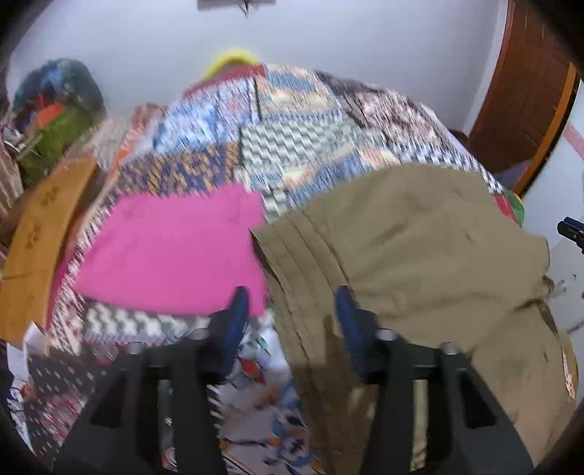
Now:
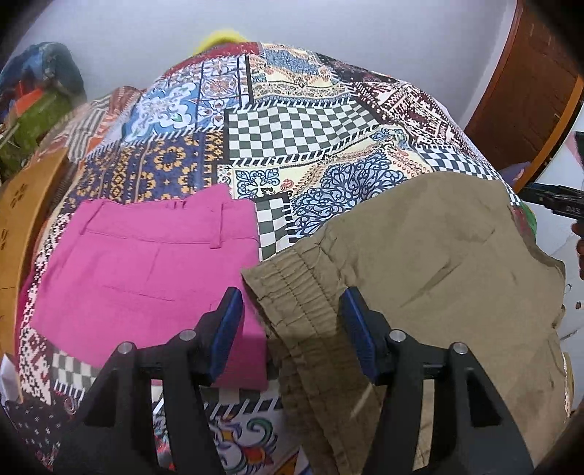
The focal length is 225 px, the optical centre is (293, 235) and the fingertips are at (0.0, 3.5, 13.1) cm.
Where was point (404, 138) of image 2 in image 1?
[381, 142]
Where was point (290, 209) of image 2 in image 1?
[290, 200]
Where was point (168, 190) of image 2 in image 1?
[197, 189]
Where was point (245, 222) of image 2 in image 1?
[256, 211]
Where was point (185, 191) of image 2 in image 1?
[210, 189]
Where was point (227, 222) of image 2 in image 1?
[242, 212]
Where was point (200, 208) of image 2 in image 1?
[221, 201]
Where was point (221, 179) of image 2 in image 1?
[238, 180]
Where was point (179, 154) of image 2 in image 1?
[204, 161]
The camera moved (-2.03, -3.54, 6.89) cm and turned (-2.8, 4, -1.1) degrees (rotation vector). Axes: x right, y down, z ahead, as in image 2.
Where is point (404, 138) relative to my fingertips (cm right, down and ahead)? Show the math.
Match in image 1: (381, 142)
Lens distortion: too large to triangulate
Estimated depth ≈ 22.6 cm
Right of the camera ≈ 13.2 cm
Down from the camera ≈ -11.5 cm
Offset = (right, down, depth) - fingertips = (13.2, -11.5, 22.6) - (0.0, 3.5, 13.1) = (13.2, -15.0, 9.5) cm
If I closed now, would that point be between the fingertips? no
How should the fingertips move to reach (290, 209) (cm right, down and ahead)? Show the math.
Match in image 1: (290, 200)
Lens distortion: small
Corrected for the turn = (290, 200) rotated by (2.8, -4, 1.1) degrees = (275, 188)
Disparity in y = 188 - 209 = -21 px
Pixels from centre = 188 - 235 = -47 px
Depth = (focal length * move down - pixels from centre * move ahead) / disparity = (225 * (-3.54) - (-47) * 6.89) / (-21) = (-796.5 - (-323.83)) / (-21) = -472.67 / (-21) = 22.5 cm
Right of the camera = (x - centre x) * depth / focal length = (290 - 293) * 22.5 / 225 = -0.3 cm
Down from the camera = (y - centre y) * depth / focal length = (209 - 235) * 22.5 / 225 = -2.6 cm
Offset = (right, down, depth) - fingertips = (-0.3, -2.6, 22.5) - (0.0, 3.5, 13.1) = (-0.3, -6.1, 9.4) cm
If I closed now, would that point be between the fingertips? no
